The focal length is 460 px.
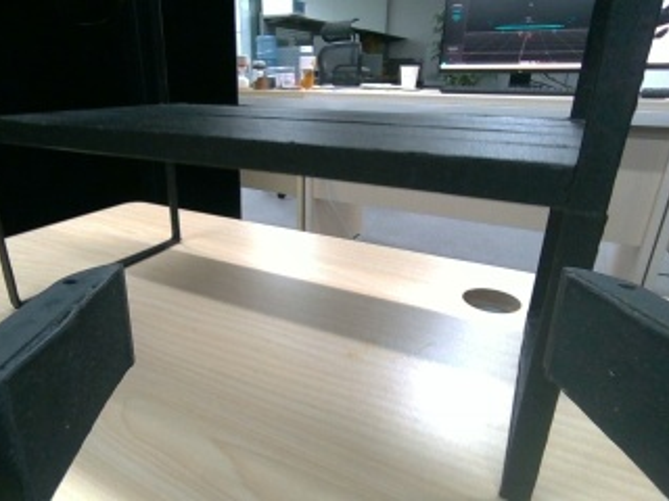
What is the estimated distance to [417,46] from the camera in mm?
5793

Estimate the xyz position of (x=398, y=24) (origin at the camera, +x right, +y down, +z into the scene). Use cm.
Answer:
(78.9, -286.4, 581.4)

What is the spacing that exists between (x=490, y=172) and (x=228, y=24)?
1.525m

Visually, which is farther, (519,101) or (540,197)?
(519,101)

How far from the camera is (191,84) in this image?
4.660 feet

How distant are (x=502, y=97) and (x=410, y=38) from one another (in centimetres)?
493.3

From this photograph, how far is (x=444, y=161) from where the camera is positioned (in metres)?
0.157

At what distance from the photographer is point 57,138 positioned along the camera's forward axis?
236mm

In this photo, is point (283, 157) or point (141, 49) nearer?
point (283, 157)

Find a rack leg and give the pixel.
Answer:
[544,314]

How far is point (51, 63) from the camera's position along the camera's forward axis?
3.808ft

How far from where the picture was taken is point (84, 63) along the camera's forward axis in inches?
48.93

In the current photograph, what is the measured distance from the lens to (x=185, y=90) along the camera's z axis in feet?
4.647

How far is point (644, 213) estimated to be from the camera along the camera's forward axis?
1.272 meters

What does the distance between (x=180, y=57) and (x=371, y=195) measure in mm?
768

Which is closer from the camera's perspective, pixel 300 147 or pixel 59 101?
pixel 300 147

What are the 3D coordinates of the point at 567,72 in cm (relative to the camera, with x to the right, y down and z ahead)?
(77.4, -59.8, 158.8)

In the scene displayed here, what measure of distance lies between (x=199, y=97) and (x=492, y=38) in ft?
3.431
